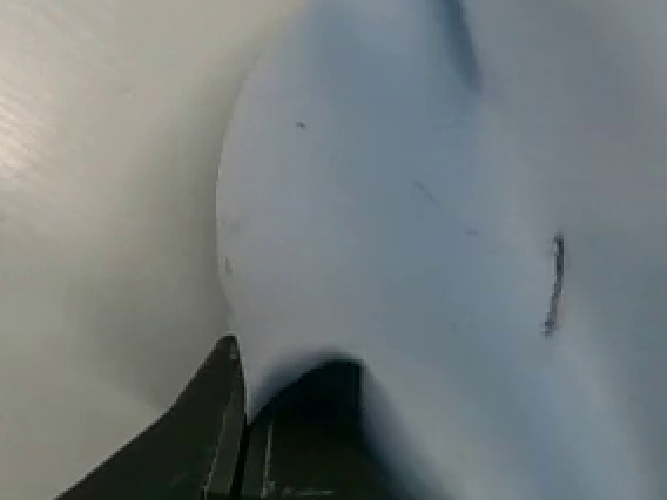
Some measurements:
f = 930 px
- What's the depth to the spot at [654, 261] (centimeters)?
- 20.7 centimeters
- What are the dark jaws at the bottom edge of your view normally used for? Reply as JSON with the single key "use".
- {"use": "gripping and holding objects"}
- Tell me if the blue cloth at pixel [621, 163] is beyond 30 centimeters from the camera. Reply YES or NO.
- NO
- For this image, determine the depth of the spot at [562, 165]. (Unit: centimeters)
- 21.2 centimeters
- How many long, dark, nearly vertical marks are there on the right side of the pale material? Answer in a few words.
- Just one.
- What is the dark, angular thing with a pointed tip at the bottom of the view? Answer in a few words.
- Your gripper's jaws.
